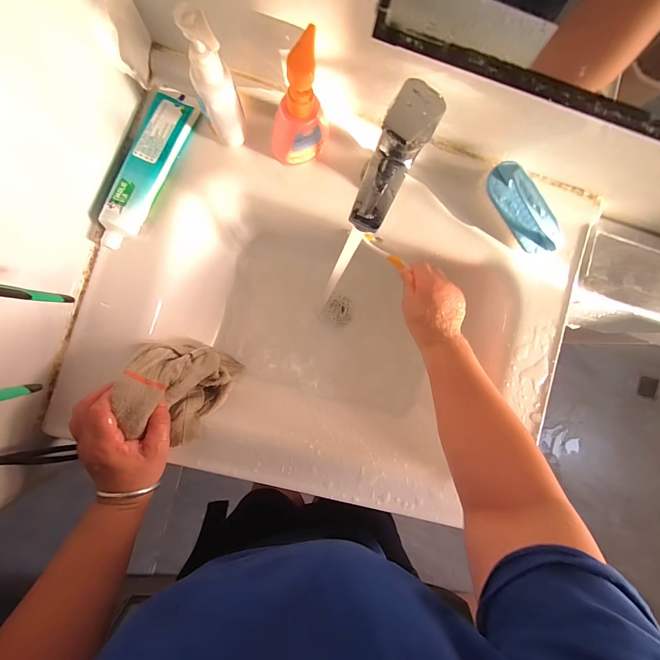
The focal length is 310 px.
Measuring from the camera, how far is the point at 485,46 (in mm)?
453

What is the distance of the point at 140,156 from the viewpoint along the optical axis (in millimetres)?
351

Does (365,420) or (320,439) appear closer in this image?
(320,439)

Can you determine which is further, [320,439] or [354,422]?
[354,422]

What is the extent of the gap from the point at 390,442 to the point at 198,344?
1.028 ft

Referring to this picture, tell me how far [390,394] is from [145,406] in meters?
0.346

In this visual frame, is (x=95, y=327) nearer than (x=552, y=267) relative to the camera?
Yes

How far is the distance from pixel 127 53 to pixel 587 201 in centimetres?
58.1

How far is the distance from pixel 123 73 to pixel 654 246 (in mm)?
723

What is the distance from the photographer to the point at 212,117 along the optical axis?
13.14 inches

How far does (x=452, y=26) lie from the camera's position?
1.487ft

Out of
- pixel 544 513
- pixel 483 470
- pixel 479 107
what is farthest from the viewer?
pixel 479 107

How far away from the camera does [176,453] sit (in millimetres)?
364

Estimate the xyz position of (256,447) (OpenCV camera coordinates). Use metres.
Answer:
(-0.091, 0.144, 0.384)

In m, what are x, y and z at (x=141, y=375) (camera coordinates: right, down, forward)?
(-0.200, 0.048, 0.330)

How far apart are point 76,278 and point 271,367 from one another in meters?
0.270

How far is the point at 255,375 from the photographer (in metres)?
0.491

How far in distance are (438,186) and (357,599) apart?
443 millimetres

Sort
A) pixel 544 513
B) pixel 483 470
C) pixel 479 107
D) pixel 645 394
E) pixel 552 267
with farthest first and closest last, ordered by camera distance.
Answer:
pixel 645 394 > pixel 552 267 > pixel 479 107 > pixel 483 470 > pixel 544 513

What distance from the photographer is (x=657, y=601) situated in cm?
134.8

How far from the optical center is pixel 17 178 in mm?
253

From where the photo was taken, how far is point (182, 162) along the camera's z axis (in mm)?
374

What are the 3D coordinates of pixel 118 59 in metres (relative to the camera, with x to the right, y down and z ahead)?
(-0.217, -0.278, 0.320)
